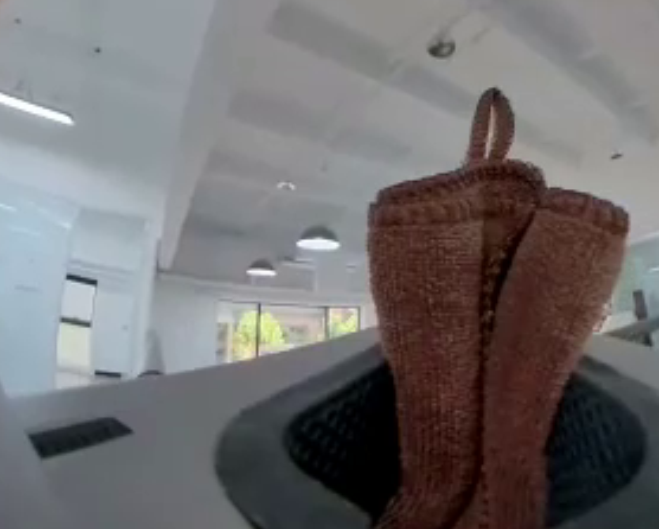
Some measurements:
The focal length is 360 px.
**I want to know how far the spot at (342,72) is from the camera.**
around 351.9 cm

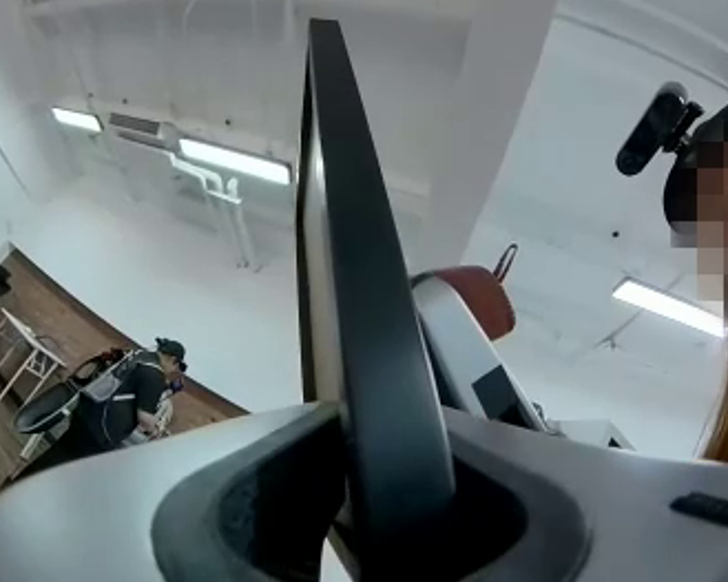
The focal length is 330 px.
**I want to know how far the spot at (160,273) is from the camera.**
around 359.1 cm

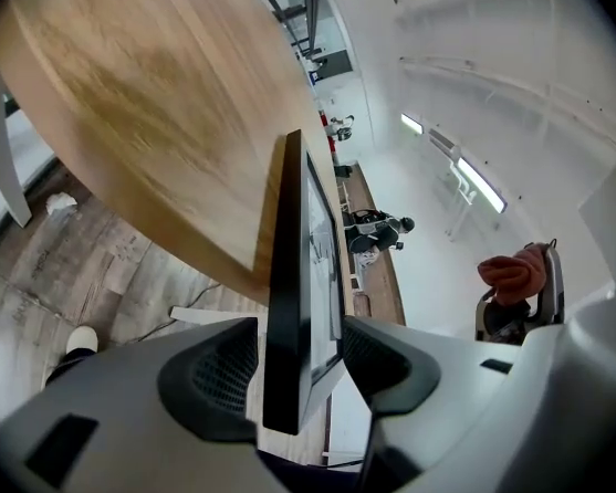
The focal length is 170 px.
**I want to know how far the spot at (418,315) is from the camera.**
around 266.9 cm

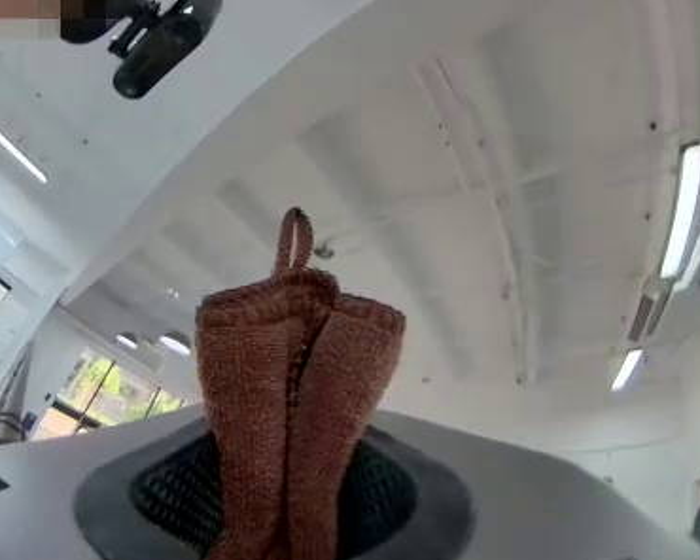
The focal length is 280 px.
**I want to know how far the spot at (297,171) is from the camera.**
around 285.5 cm

